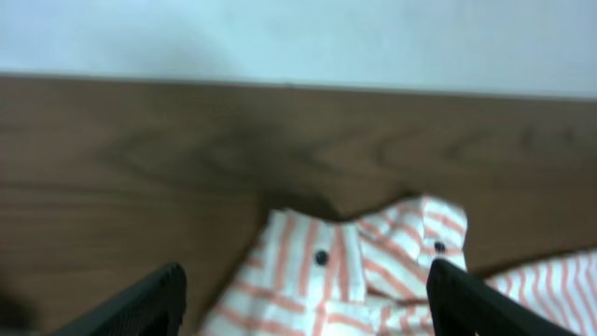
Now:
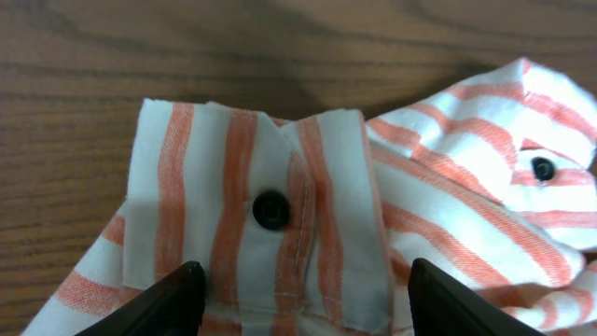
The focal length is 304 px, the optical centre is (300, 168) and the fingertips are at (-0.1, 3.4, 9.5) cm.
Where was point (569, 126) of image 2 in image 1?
[451, 228]
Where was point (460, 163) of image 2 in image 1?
[397, 243]
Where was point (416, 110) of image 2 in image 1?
[378, 216]
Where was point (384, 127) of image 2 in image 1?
[364, 224]
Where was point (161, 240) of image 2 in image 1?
[275, 269]
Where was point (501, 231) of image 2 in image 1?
[412, 274]
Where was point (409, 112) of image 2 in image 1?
[375, 217]
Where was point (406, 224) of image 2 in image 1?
[372, 268]
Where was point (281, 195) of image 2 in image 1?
[326, 252]
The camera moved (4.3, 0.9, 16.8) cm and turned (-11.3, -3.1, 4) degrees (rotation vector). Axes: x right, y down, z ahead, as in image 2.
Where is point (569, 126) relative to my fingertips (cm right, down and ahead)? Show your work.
Match in image 1: (451, 228)
Lens distortion: small
With the camera's turn undone = (451, 228) rotated by (11.3, 3.1, -4) degrees = (471, 157)
Disparity in x = 471 - 569 = -98 px
Pixels from centre = 471 - 300 = 171 px
Depth = (focal length * move right - pixels from centre * move ahead) / disparity = (304 * 4.3 - 171 * 16.8) / (-98) = (1307.2 - 2872.8) / (-98) = -1565.6 / (-98) = 16.0 cm
Right of the camera ≈ 14.4 cm
Down from the camera ≈ -2.2 cm
From the fingertips = (right, down, depth) - fingertips = (14.4, -2.2, 16.0) - (-0.1, 3.4, 9.5) = (14.5, -5.6, 6.5) cm
If I closed now, would that point be between the fingertips? no
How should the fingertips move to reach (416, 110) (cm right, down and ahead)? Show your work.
Match in image 1: (378, 216)
Lens distortion: small
With the camera's turn undone = (378, 216) rotated by (11.3, 3.1, -4) degrees = (396, 150)
Disparity in y = 150 - 110 = 40 px
Pixels from centre = 150 - 168 = -18 px
Depth = (focal length * move down - pixels from centre * move ahead) / disparity = (304 * 0.9 - (-18) * 16.8) / 40 = (273.6 - (-302.4)) / 40 = 576 / 40 = 14.4 cm
Right of the camera = (x - centre x) * depth / focal length = (416 - 300) * 14.4 / 304 = 5.5 cm
Down from the camera = (y - centre y) * depth / focal length = (110 - 168) * 14.4 / 304 = -2.7 cm
From the fingertips = (right, down, depth) - fingertips = (5.5, -2.7, 14.4) - (-0.1, 3.4, 9.5) = (5.6, -6.1, 4.9) cm
If I closed now, would that point be between the fingertips? no
